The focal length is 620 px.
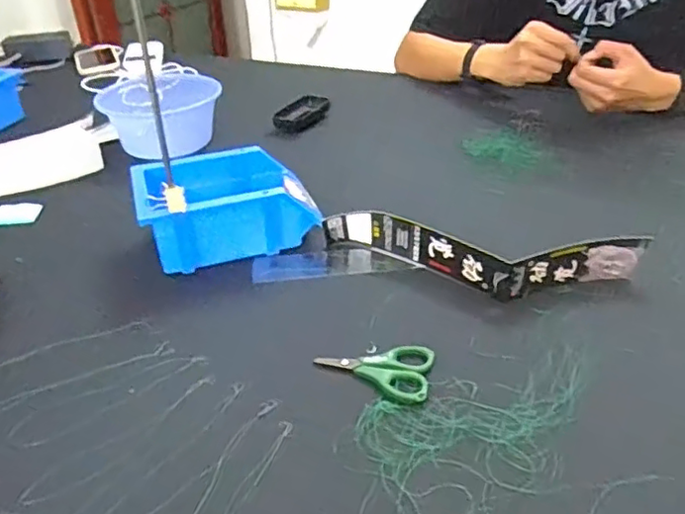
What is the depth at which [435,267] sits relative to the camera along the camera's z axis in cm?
63.0

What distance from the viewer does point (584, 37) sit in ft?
3.54

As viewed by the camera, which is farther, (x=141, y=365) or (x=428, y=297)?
(x=428, y=297)

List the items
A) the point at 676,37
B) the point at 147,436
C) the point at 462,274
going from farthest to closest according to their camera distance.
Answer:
the point at 676,37, the point at 462,274, the point at 147,436

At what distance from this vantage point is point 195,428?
470 mm

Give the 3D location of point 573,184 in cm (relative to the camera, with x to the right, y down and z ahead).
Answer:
(30.7, -9.7, 81.6)

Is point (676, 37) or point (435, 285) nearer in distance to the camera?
point (435, 285)

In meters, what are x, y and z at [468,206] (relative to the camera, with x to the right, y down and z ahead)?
(0.173, -0.070, 0.845)

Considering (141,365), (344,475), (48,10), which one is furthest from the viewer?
(48,10)

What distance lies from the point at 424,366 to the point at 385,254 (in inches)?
7.09

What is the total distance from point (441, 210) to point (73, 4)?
6.940ft

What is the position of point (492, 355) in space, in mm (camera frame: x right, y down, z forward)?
(135, 89, 555)

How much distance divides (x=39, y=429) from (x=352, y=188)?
0.51 metres

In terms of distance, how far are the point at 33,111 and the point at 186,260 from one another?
0.86 meters

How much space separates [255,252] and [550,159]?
0.44m

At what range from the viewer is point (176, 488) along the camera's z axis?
42.4 centimetres

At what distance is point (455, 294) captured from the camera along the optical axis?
0.61 metres

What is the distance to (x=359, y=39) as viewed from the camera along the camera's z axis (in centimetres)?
204.2

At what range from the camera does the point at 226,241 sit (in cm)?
63.0

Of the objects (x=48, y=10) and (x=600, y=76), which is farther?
(x=48, y=10)

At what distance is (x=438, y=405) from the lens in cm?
47.6

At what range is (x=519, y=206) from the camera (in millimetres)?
836

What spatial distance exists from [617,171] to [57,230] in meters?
0.70
